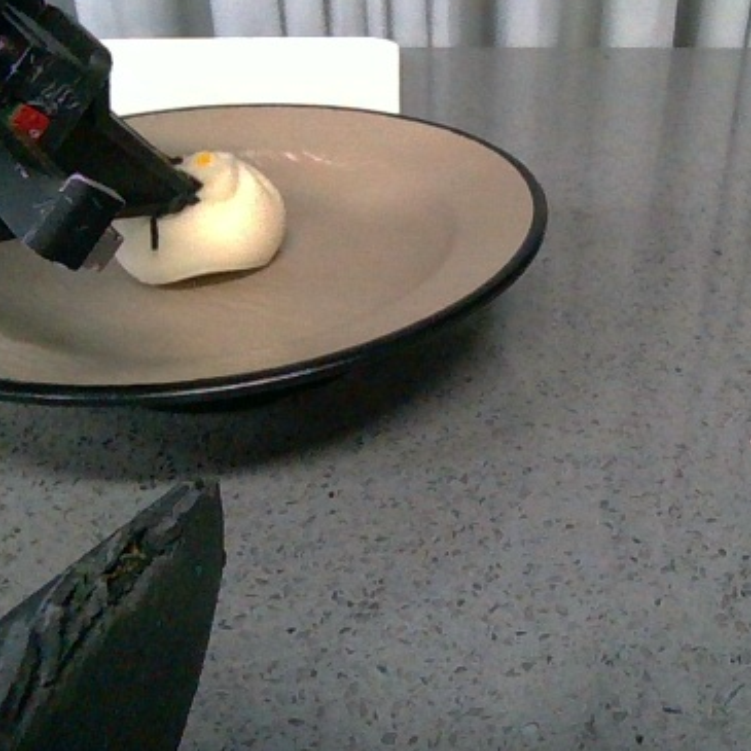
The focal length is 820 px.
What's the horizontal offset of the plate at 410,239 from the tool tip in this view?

3.1 cm left.

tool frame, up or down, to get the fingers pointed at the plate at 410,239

Down.

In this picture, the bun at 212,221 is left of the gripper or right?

Left.

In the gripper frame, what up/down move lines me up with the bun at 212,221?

3.4 cm down.

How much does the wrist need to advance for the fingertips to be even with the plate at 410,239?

20.3 cm.

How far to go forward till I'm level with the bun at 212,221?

16.7 cm.

